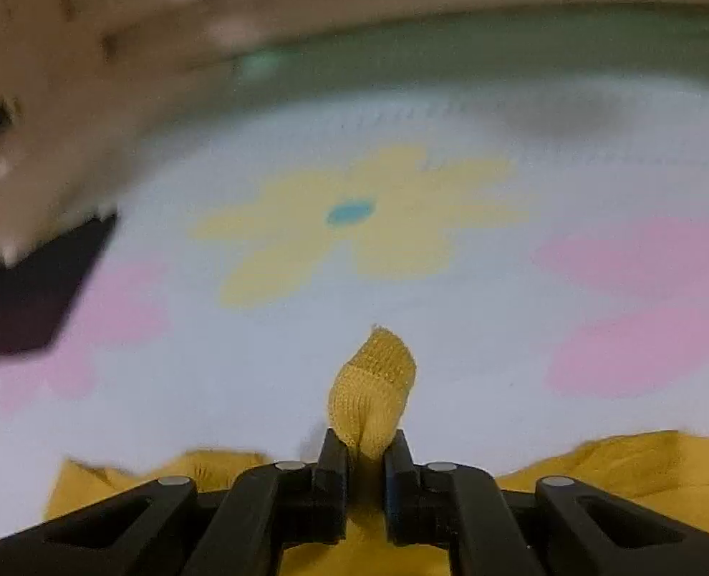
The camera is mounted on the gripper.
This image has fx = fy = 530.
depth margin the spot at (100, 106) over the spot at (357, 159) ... 29.1cm
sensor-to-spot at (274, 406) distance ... 32.8cm
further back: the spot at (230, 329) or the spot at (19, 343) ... the spot at (19, 343)
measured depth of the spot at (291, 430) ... 30.9cm
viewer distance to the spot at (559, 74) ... 61.5cm
